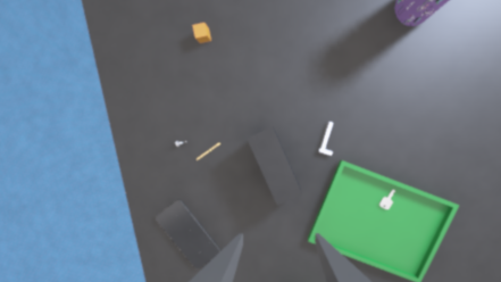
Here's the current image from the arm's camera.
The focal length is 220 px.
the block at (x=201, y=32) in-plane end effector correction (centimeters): left: 13.9; up: 26.2
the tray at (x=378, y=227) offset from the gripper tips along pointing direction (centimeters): 27.6
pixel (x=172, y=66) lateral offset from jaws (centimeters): left: 20.7
